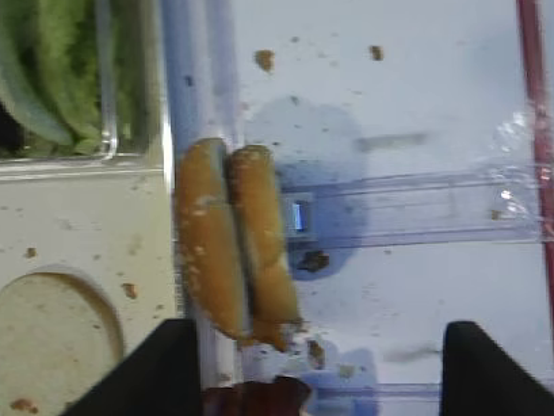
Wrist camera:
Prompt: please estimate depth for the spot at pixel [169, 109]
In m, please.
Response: 0.377 m.

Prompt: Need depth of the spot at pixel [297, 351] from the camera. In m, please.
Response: 0.362 m.

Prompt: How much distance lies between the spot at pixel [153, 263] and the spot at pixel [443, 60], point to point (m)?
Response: 0.196 m.

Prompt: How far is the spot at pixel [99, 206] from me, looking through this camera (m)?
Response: 0.394 m.

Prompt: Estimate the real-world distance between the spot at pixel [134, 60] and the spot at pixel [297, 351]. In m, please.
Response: 0.184 m.

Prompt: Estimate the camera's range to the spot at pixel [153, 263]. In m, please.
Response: 0.384 m.

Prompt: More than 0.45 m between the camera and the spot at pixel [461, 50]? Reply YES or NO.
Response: NO.

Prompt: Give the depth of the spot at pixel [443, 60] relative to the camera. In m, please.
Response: 0.338 m.

